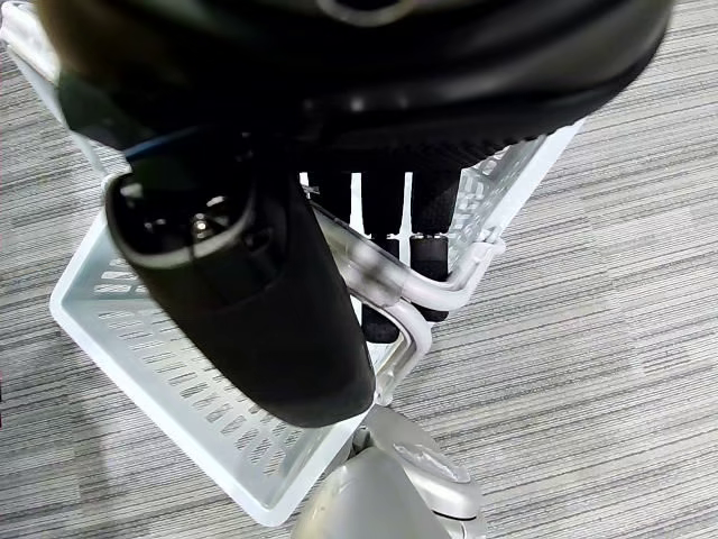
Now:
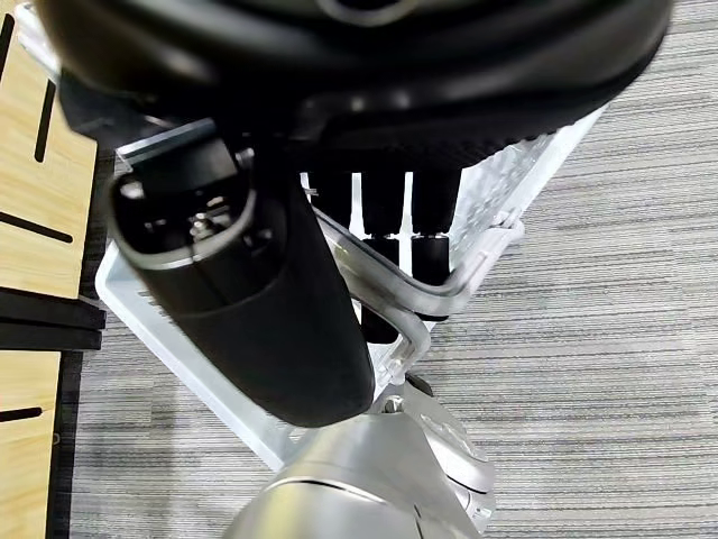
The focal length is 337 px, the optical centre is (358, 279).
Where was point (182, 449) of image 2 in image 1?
[124, 519]
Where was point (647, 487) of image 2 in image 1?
[601, 444]
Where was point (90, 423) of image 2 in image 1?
[8, 514]
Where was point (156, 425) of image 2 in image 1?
[87, 499]
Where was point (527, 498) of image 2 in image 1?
[497, 480]
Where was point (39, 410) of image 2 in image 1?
out of view
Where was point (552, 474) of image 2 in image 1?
[515, 451]
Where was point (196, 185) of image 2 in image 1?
on the gripper
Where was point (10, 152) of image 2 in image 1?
out of view
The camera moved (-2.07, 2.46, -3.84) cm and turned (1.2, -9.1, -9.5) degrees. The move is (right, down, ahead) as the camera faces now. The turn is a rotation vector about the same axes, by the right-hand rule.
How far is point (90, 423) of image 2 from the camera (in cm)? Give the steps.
Match in image 1: (8, 514)
Lens distortion: too large to triangulate
Estimated depth ≈ 68.0 cm
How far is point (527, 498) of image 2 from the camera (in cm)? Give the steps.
Match in image 1: (497, 480)
Lens distortion: small
Corrected for the turn = (497, 480) rotated by (-1.2, 9.1, 9.5) degrees = (526, 532)
Shift in y = 532 - 498 = 34 px
Pixels from centre = 532 - 279 = 253 px
Depth = (focal length × move down - pixels from centre × move ahead) / shift = (337 × 2.46 - 253 × (-3.84)) / 34 = (829.02 - (-971.52)) / 34 = 1800.54 / 34 = 53.0 cm
